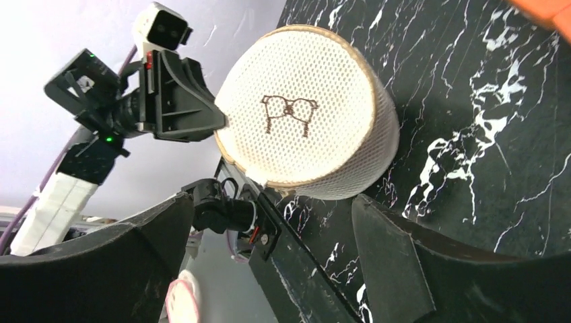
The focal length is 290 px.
Query: Is the laundry bag located at (308,137) inside 8.5 cm of the manipulator's finger tips?
Result: No.
